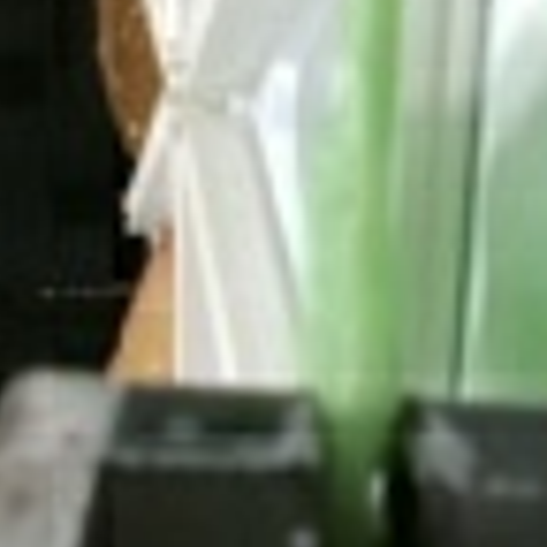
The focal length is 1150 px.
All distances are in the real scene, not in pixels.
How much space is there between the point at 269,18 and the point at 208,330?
0.066m

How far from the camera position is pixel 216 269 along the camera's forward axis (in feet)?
0.536

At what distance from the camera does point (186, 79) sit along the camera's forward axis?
18.3 centimetres

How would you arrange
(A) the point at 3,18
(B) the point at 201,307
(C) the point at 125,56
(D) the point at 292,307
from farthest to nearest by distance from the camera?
(A) the point at 3,18, (C) the point at 125,56, (B) the point at 201,307, (D) the point at 292,307

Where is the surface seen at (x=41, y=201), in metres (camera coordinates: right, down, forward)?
(-0.131, -0.041, 0.660)

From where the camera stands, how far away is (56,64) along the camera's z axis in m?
0.628

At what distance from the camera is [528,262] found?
0.286 ft

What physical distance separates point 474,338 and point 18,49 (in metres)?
0.557

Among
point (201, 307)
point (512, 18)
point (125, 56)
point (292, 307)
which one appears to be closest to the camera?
point (512, 18)

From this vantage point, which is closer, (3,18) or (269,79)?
(269,79)

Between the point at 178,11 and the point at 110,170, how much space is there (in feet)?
1.593

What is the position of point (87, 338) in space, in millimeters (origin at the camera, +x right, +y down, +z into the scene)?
(-112, 39, 696)

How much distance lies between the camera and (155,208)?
25.7 cm

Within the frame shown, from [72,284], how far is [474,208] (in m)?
0.598

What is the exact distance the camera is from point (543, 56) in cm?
9.5

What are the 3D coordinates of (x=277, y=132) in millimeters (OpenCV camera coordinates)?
(1, -21, 176)

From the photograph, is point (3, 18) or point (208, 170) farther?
point (3, 18)

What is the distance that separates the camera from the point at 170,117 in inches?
7.98

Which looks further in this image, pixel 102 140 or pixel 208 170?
pixel 102 140

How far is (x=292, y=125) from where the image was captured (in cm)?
17.1

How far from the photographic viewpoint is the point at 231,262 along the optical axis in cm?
16.4
